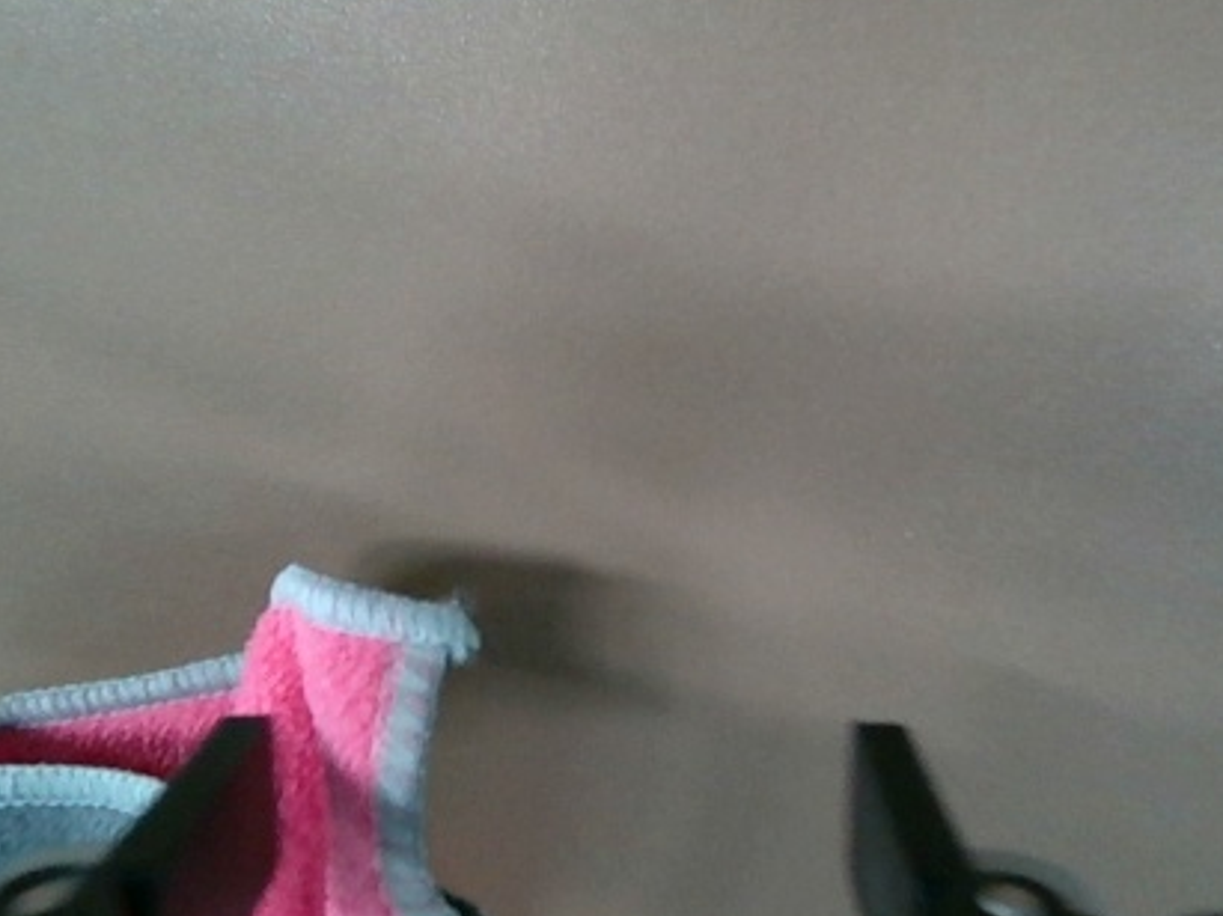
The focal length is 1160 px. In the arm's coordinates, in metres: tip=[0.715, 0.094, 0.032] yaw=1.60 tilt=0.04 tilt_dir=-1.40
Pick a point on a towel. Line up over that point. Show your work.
Towel: pixel (331, 816)
Spot straight below the gripper: (593, 659)
Offset right in the picture ≈ -0.032 m
Offset up in the picture ≈ -0.002 m
Picture right, in the arm's axes = (cos(yaw), sin(yaw)) = (cos(1.60), sin(1.60)) = (-0.029, 1.000)
Picture up, in the arm's axes = (-sin(yaw), cos(yaw)) = (-1.000, -0.029)
Move = offset right · picture right + offset up · picture up = -0.032 · (-0.029, 1.000) + (-0.002) · (-1.000, -0.029) = (0.003, -0.032) m
New position = tip + move = (0.715, 0.094) + (0.003, -0.032) = (0.718, 0.062) m
Length of the move = √(0.003² + (-0.032)²) = 0.032 m
Lined up before the move (within 0.02 m)? 0.032 ≥ 0.02, so no
